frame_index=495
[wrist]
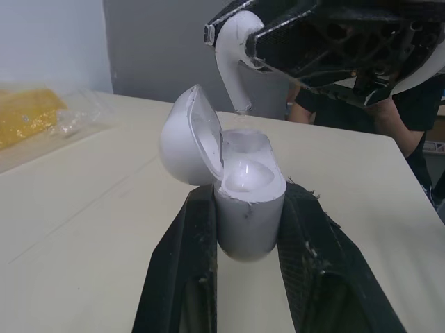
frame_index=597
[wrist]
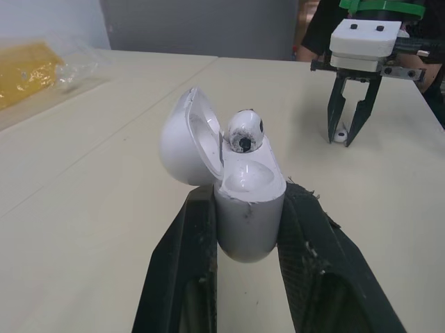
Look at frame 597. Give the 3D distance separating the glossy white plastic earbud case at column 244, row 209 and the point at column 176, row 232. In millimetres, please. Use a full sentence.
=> From the glossy white plastic earbud case at column 244, row 209 to the point at column 176, row 232 it is 18 millimetres.
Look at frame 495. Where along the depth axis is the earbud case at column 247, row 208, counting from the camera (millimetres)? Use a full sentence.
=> The earbud case at column 247, row 208 lies at roughly 71 millimetres from the camera.
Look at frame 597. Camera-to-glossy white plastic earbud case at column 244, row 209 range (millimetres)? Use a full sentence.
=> The glossy white plastic earbud case at column 244, row 209 is at a depth of 72 millimetres.
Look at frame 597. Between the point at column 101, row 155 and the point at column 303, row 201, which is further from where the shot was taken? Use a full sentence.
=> From the camera's viewpoint, the farther of the point at column 303, row 201 and the point at column 101, row 155 is the point at column 101, row 155.
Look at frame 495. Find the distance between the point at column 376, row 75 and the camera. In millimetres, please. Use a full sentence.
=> The photo places the point at column 376, row 75 at a depth of 102 millimetres.
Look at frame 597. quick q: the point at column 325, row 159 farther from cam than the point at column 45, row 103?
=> no
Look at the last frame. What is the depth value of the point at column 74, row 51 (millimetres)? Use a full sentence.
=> Seen from the camera, the point at column 74, row 51 lies at a depth of 501 millimetres.
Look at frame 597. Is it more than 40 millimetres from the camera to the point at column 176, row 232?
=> yes
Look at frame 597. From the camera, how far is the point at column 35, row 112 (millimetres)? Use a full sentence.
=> The point at column 35, row 112 appears at a camera distance of 414 millimetres.
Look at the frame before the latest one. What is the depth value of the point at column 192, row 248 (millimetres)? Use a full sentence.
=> As far as I can tell, the point at column 192, row 248 is 62 millimetres from the camera.
